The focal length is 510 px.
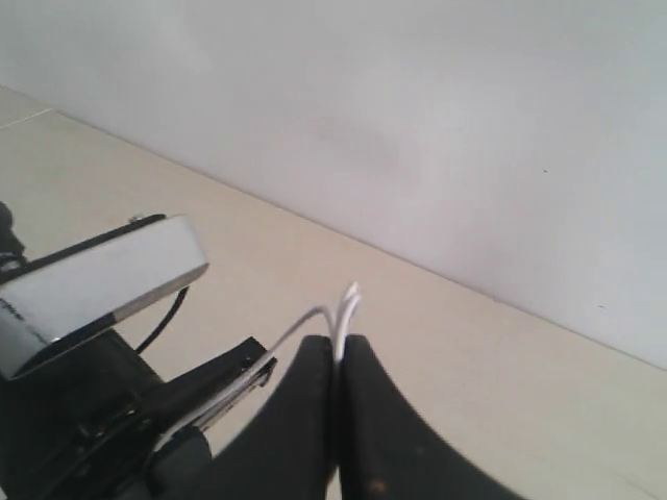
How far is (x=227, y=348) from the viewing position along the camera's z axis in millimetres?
512

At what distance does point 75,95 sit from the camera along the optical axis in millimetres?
824

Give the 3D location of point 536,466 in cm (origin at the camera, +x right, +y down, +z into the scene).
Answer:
(17.3, 20.0, 43.8)

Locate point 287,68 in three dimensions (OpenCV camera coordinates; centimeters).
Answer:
(-5.0, -18.1, 57.6)

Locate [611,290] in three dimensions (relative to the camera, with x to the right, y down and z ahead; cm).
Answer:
(27.4, 5.9, 50.9)

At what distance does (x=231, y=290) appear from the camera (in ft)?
1.893

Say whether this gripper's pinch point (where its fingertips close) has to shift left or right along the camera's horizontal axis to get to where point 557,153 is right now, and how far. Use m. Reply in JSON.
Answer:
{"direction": "right", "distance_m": 0.201}

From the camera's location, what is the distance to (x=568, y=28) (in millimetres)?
410

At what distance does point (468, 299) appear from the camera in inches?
23.24

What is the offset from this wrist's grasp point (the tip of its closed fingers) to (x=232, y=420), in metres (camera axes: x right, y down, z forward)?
(-0.088, 0.133, 0.331)

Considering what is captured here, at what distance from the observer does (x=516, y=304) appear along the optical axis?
583mm

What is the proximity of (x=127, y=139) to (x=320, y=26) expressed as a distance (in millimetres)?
425

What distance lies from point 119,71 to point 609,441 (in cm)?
73.9

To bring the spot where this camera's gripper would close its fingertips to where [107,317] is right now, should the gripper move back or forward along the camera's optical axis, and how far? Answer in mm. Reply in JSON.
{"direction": "forward", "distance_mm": 40}

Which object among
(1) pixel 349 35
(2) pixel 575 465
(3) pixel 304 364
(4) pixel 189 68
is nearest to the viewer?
(3) pixel 304 364

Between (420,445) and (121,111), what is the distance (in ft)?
2.652

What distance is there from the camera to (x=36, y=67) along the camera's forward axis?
33.09 inches

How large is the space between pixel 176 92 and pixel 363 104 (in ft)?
0.942

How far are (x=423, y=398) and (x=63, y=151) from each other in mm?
637

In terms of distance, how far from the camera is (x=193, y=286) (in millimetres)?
575

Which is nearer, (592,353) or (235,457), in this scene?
(235,457)

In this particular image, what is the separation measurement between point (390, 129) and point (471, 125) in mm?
89

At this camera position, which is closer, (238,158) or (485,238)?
(485,238)

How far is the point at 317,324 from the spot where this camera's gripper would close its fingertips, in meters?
0.429

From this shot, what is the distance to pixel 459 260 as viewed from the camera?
592mm

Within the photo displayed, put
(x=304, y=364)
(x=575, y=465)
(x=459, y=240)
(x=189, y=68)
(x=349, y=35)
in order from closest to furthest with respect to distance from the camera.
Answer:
(x=304, y=364) → (x=575, y=465) → (x=349, y=35) → (x=459, y=240) → (x=189, y=68)
